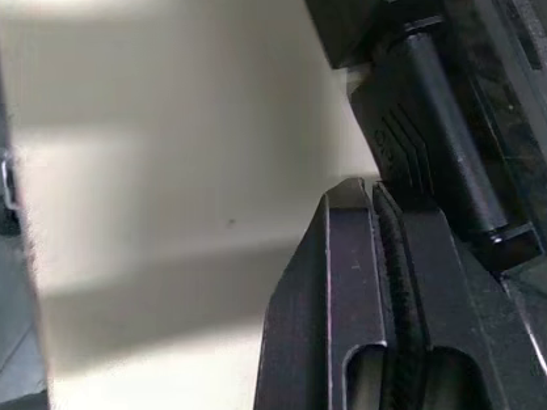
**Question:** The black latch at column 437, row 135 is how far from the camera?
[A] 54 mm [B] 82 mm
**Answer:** [B] 82 mm

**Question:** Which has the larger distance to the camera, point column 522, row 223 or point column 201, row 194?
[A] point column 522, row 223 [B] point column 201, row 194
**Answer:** [B] point column 201, row 194

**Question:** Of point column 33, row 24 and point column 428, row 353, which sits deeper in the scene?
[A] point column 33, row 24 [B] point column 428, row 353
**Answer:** [A] point column 33, row 24

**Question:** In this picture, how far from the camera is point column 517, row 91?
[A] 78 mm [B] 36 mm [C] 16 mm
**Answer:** [A] 78 mm

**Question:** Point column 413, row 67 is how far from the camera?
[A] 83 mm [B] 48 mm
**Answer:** [A] 83 mm

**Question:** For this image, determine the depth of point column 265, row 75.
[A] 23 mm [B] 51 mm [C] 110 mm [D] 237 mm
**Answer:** [C] 110 mm

